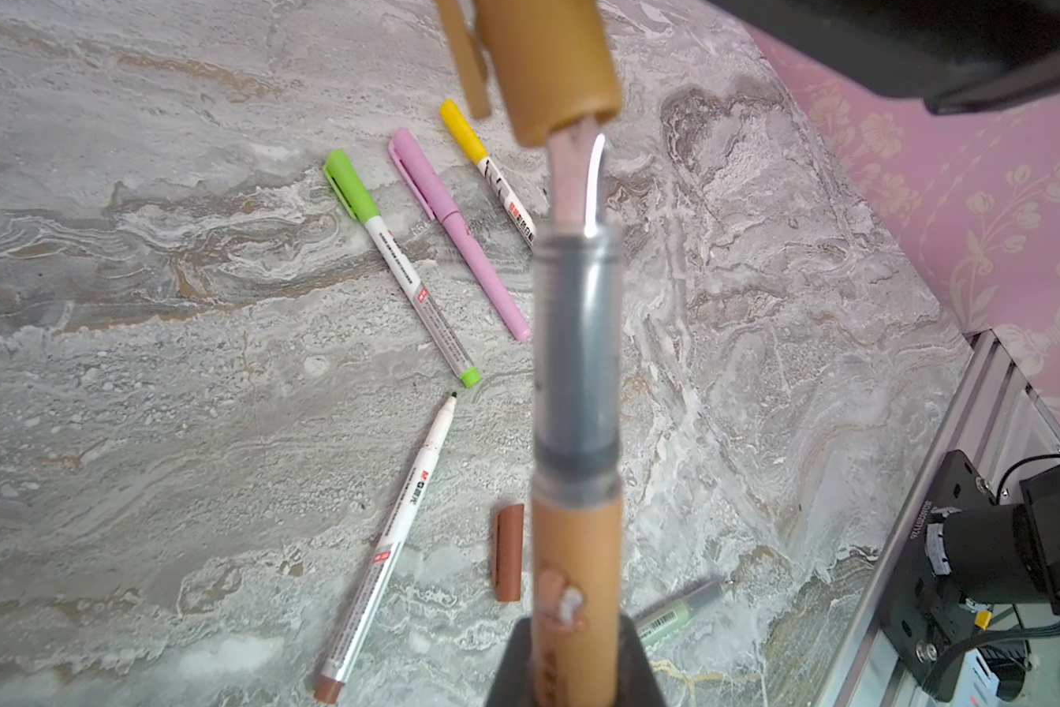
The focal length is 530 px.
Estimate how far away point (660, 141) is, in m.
0.451
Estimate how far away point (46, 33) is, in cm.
25.2
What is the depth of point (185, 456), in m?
0.219
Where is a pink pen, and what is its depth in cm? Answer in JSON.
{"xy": [412, 165], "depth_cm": 31.1}
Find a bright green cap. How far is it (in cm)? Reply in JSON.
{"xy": [344, 178], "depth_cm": 28.7}
